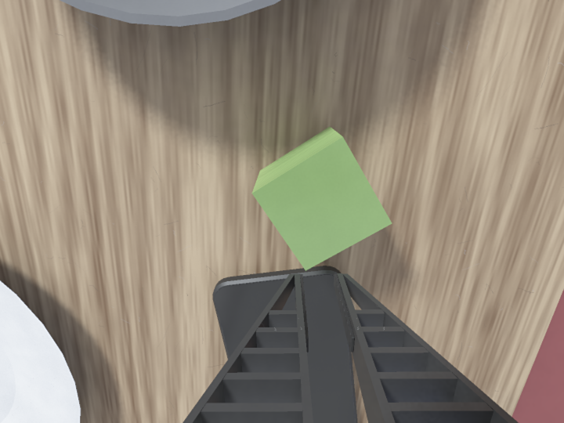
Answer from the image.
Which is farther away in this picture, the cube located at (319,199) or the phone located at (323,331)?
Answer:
phone
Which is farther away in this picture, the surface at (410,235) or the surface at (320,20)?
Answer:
surface at (410,235)
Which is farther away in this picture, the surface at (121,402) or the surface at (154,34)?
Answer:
surface at (121,402)
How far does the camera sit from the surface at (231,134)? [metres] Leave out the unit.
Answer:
0.167
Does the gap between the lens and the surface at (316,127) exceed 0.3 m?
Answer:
Nope.
